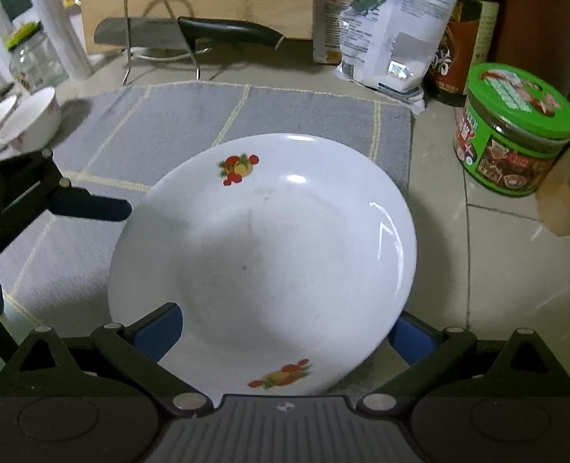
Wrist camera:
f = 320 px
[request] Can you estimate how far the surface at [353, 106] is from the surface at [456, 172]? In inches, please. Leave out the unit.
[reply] 5
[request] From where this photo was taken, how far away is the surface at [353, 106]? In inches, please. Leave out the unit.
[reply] 12
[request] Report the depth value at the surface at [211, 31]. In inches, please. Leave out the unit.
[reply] 12
